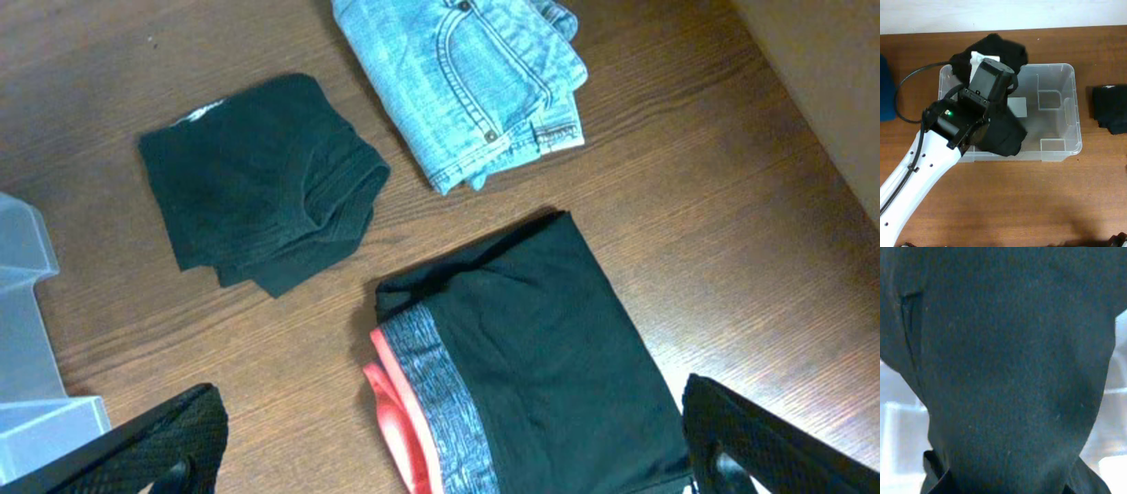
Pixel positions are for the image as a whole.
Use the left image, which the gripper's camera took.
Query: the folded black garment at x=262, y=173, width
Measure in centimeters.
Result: 16.5
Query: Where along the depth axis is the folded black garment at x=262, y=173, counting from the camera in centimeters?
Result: 33.8
